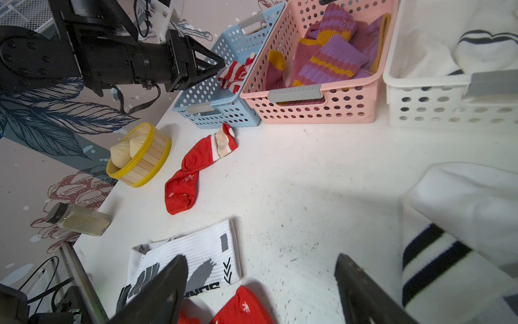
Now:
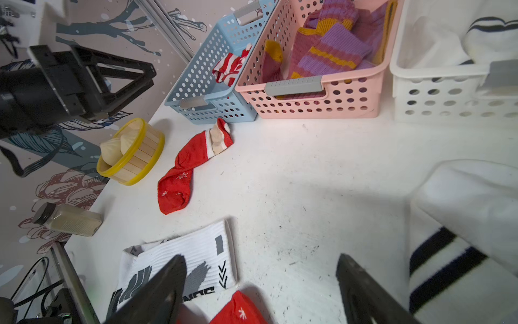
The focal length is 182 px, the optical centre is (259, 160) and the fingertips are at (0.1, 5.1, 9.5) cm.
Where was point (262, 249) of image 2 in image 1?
[265, 246]
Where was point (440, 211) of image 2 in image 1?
[430, 209]
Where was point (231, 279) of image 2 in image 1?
[235, 274]
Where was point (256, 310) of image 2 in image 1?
[259, 304]
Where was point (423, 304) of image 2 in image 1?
[414, 295]
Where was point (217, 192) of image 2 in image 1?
[222, 193]
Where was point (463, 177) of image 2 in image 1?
[453, 178]
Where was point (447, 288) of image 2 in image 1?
[436, 279]
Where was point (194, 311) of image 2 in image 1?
[199, 306]
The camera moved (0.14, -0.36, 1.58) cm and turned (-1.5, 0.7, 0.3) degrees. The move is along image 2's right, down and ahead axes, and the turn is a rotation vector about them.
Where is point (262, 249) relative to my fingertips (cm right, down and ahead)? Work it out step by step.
In image 1: (265, 246)
Lens distortion: small
Without the rotation = (265, 246) rotated by (1.5, -0.7, -0.3) degrees = (263, 240)
Parallax in y = 240 − 249 = -9 px, too small to triangulate
Depth ≈ 23.6 cm
Right of the camera ≈ 0.4 cm
Down from the camera ≈ 10.8 cm
From the fingertips = (right, down, depth) − fingertips = (0.4, 10.8, 23.6) − (0.1, 5.1, 9.5) = (0.3, 5.7, 14.1) cm
Is that point where the fingertips would close? no
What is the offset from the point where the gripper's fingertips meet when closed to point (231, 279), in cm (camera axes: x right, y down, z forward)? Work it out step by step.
In image 1: (235, 274)
Lens distortion: small
Without the rotation = (235, 274) rotated by (1.5, -0.7, -0.3) degrees = (234, 268)
Parallax in y = 268 − 279 = -11 px
Pixels from centre = 268 − 160 = 108 px
Depth = (focal length × move down − pixels from centre × move ahead) ÷ parallax = (182 × (-0.36) − 108 × 1.58) ÷ (-11) = (-65.52 − 170.64) ÷ (-11) = -236.16 ÷ (-11) = 21.5 cm
Right of the camera ≈ -3.4 cm
Down from the camera ≈ 13.1 cm
From the fingertips = (right, down, depth) − fingertips = (-3.4, 13.1, 21.5) − (0.1, 5.1, 9.5) = (-3.5, 8.0, 12.0) cm
Is that point where the fingertips would close? no
